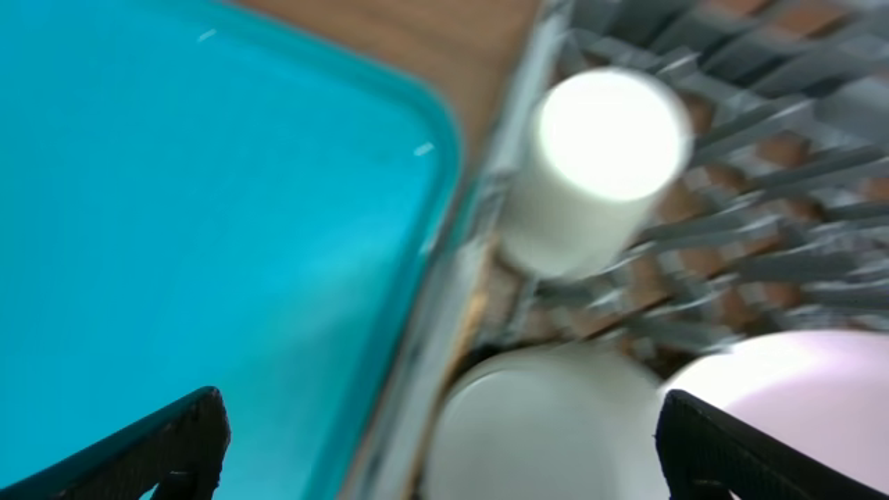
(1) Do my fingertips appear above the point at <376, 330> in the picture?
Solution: no
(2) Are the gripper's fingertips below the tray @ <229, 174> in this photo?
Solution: yes
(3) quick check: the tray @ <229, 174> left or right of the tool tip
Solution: left
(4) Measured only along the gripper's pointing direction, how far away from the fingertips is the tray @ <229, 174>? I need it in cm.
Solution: approx. 18.5 centimeters
